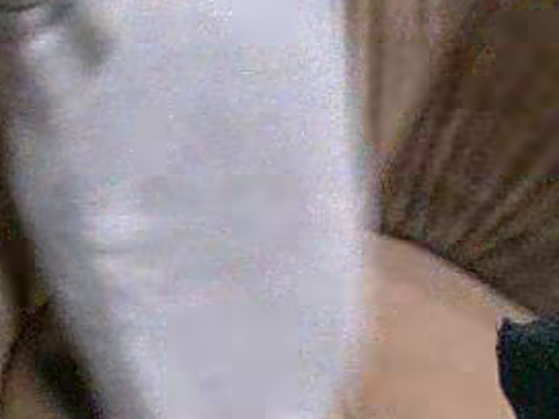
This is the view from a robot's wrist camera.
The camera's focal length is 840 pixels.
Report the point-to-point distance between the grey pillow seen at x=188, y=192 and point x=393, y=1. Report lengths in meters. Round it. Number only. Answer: 0.37
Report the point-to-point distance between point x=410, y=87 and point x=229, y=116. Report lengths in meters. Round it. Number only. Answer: 0.37
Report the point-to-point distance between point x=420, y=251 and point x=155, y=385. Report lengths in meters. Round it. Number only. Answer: 0.44
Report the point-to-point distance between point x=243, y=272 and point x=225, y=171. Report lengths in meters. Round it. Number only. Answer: 0.06
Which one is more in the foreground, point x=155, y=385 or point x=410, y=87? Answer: point x=155, y=385
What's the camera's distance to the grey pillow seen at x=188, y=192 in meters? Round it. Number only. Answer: 0.44
